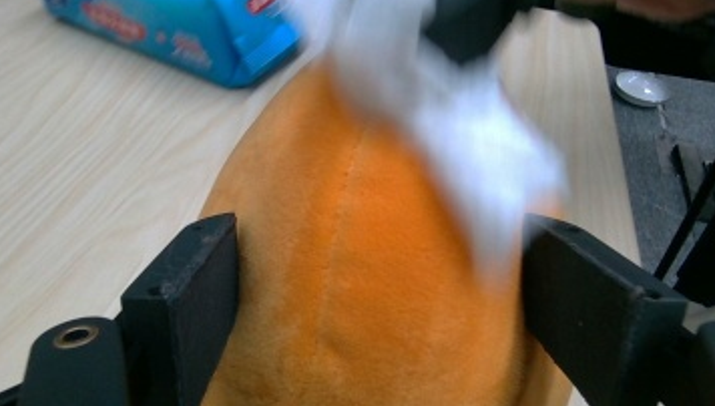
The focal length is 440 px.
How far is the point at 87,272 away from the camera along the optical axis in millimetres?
193

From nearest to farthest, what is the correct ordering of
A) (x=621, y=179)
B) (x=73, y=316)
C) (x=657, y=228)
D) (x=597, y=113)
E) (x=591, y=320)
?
(x=591, y=320) → (x=73, y=316) → (x=621, y=179) → (x=597, y=113) → (x=657, y=228)

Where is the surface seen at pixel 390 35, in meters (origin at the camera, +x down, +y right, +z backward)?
(-0.029, 0.006, -0.076)

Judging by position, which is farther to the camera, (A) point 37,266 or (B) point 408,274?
(A) point 37,266

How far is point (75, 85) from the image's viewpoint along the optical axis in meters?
0.285

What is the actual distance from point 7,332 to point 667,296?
223 mm

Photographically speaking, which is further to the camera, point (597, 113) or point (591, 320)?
point (597, 113)

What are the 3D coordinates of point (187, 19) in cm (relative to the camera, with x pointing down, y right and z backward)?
(-11.1, -10.3, -26.1)

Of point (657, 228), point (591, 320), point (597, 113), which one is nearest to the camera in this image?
point (591, 320)

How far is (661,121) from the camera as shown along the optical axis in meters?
1.369

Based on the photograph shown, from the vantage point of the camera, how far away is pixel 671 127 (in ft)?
4.436

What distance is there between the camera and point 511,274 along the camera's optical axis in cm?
8.6

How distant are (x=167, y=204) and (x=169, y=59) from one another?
124 millimetres

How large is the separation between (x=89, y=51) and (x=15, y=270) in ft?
0.629

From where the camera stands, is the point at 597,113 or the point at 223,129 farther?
the point at 597,113

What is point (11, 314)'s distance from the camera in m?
0.178

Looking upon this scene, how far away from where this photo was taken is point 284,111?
9.0 cm

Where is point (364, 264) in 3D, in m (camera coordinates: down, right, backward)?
(0.013, 0.001, -0.089)

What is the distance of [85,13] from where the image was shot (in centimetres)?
30.5

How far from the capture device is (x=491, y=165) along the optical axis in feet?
0.289

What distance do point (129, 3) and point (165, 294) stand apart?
28.1 centimetres

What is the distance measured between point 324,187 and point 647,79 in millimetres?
1718

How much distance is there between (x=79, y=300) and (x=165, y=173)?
8.1 cm
